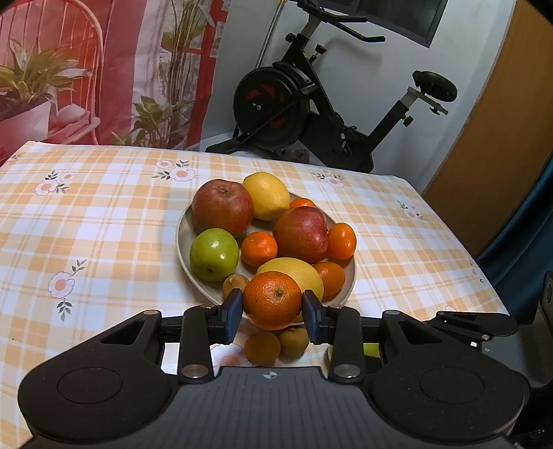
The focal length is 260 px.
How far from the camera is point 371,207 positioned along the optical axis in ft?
1.409

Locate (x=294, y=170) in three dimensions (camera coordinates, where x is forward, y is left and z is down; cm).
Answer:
(44.9, -4.4, -11.3)

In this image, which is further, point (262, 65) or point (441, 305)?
point (262, 65)

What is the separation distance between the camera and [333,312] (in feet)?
0.358

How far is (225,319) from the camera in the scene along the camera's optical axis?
0.106 meters

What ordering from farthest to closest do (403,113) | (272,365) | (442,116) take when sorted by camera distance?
1. (442,116)
2. (403,113)
3. (272,365)

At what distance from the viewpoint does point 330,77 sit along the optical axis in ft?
4.086

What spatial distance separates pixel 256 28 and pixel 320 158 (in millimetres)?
882

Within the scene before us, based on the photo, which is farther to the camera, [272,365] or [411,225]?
[411,225]

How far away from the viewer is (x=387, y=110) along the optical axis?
3.798ft

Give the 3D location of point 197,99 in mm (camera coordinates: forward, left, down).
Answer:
(832, 267, -495)

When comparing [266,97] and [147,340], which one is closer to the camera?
[147,340]

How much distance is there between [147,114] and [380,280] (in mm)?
757

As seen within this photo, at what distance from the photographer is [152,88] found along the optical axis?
62.0 centimetres

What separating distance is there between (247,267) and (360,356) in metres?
0.204

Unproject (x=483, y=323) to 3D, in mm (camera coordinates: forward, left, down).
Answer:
(160, -189, 79)

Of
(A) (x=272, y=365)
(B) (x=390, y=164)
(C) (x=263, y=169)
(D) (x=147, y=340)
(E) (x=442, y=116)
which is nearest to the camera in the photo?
(D) (x=147, y=340)

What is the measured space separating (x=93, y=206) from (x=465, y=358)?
13.93 inches

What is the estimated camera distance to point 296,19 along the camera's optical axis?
1.150m

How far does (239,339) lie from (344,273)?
0.449 feet

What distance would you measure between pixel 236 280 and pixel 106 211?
0.188 m

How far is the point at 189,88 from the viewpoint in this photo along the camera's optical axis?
29.83 inches

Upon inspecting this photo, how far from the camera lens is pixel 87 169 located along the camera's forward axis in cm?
30.7
